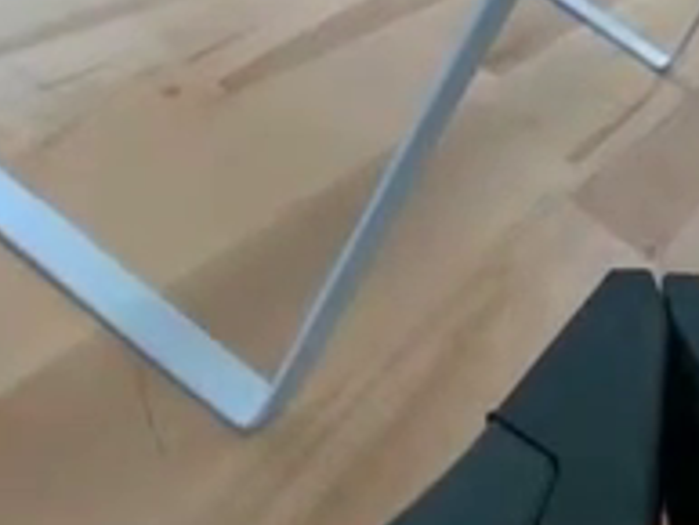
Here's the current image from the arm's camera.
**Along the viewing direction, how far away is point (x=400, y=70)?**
~418 millimetres

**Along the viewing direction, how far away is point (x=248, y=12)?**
~406 millimetres

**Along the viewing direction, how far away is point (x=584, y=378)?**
~81 millimetres

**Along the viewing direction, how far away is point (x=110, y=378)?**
~273 millimetres

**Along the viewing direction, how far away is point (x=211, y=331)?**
~294 millimetres

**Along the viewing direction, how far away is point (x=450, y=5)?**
~470 millimetres

